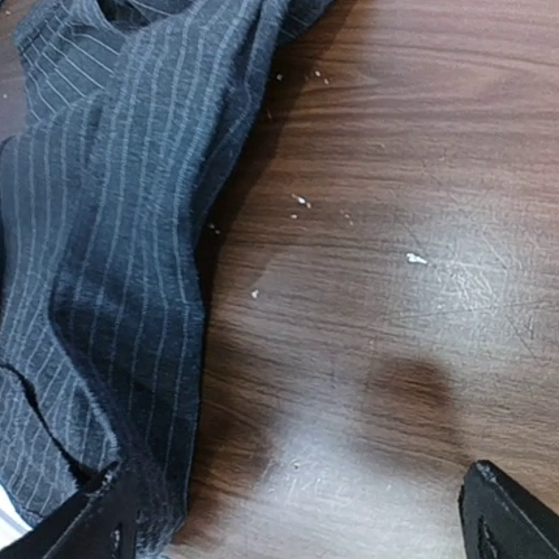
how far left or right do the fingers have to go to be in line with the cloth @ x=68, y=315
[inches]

Roughly 4.2 inches left for the cloth @ x=68, y=315.

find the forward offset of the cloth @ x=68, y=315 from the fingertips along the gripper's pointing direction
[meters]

Roughly 0.099 meters ahead of the tips.

